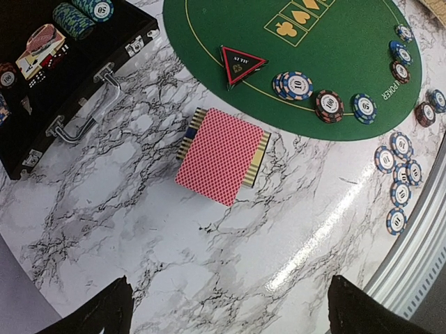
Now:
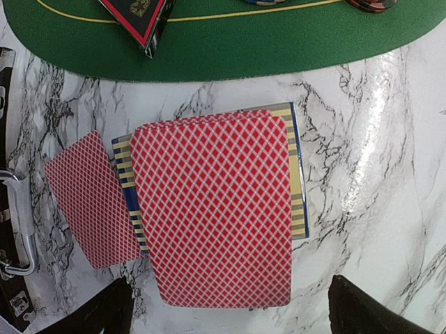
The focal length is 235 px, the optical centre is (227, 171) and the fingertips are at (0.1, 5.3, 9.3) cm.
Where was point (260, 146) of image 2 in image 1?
[249, 139]
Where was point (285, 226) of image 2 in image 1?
[244, 172]
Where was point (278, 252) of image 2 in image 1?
[236, 179]
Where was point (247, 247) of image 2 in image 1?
[225, 171]
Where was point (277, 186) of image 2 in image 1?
[248, 157]
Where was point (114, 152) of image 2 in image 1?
[195, 112]
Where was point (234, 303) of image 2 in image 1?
[206, 192]
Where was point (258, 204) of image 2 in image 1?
[238, 159]
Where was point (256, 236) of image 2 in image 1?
[232, 168]
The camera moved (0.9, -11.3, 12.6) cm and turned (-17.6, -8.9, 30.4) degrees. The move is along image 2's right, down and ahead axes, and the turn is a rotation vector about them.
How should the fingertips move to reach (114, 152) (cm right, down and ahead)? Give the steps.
Same point in image 1: (195, 112)
Lens distortion: large, but it mostly cancels out here
Corrected for the turn = (195, 112) rotated by (17.6, 8.9, -30.4) degrees = (181, 50)
Parallax in y = 50 - 152 = -102 px
Pixels from centre = 50 - 171 = -121 px
Depth = (focal length × move down - pixels from centre × move ahead) / parallax = (235 × (-11.3) - (-121) × 12.6) / (-102) = (-2655.5 - (-1524.6)) / (-102) = -1130.9 / (-102) = 11.1 cm
Right of the camera ≈ -5.7 cm
Down from the camera ≈ -1.0 cm
From the fingertips = (right, down, depth) - fingertips = (-5.7, -1.0, 11.1) - (0.1, 5.3, 9.3) = (-5.8, -6.3, 1.8) cm
Between the fingers? no
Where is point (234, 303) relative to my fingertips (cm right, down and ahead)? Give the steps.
Same point in image 1: (206, 192)
Lens distortion: too large to triangulate
Depth by eye ≈ 10.1 cm
Right of the camera ≈ 0.3 cm
Down from the camera ≈ 6.4 cm
From the fingertips = (right, down, depth) - fingertips = (0.3, 6.4, 10.1) - (0.1, 5.3, 9.3) = (0.2, 1.1, 0.8) cm
Between the fingers? maybe
